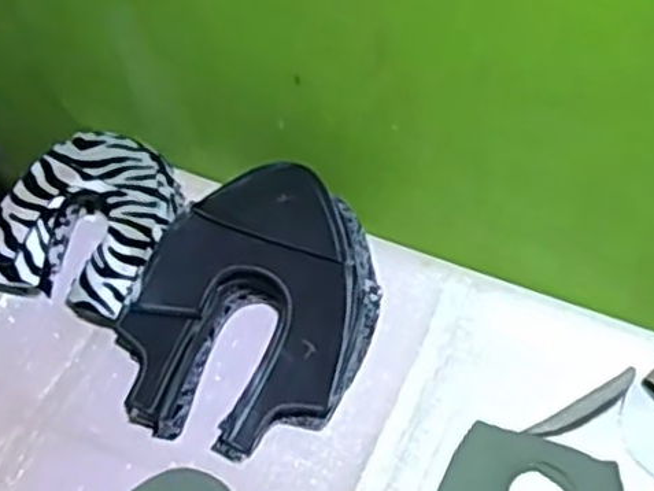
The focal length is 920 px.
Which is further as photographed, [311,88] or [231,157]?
[231,157]

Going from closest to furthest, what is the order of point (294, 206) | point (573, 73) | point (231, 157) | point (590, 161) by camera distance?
point (573, 73) < point (590, 161) < point (294, 206) < point (231, 157)

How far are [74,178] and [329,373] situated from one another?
30.4 centimetres

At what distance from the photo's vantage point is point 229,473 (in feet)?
2.404

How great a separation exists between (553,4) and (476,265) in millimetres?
298

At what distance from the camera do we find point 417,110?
72.3 cm

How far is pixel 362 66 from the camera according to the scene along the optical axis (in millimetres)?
707

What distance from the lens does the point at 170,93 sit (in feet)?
2.899

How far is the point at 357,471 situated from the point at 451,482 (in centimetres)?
7.6

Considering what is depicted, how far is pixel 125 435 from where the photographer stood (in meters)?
0.754

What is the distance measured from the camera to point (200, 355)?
79.4 cm

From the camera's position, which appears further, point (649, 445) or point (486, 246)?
point (486, 246)

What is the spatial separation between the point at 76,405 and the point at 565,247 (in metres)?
0.439

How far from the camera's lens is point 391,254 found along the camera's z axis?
85.1cm

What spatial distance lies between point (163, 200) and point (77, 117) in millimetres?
180

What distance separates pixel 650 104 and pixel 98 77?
53.8 cm

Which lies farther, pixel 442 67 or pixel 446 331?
pixel 446 331

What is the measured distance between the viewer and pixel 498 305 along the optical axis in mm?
832

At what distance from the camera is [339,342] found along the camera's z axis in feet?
2.433

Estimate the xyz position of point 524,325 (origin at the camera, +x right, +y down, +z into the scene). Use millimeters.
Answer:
(178, 73, 831)

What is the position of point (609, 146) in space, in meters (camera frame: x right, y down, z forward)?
(0.209, -0.073, 0.681)

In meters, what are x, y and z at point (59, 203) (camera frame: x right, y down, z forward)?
(-0.248, -0.039, 0.844)

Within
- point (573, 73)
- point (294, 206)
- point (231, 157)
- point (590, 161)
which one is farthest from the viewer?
point (231, 157)
